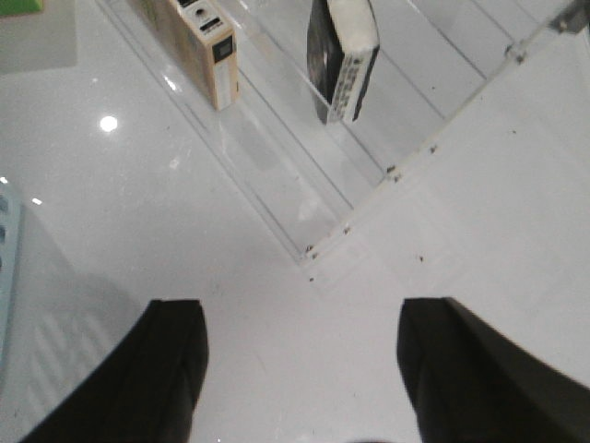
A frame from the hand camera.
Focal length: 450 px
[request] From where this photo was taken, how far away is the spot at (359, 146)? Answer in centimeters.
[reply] 38.0cm.
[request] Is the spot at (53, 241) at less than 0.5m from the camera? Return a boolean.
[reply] True
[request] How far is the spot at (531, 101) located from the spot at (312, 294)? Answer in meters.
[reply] 0.262m.
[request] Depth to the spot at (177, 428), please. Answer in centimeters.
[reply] 8.8cm.
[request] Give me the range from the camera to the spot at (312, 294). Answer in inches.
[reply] 13.4in.
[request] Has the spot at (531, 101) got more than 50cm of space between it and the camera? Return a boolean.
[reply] False
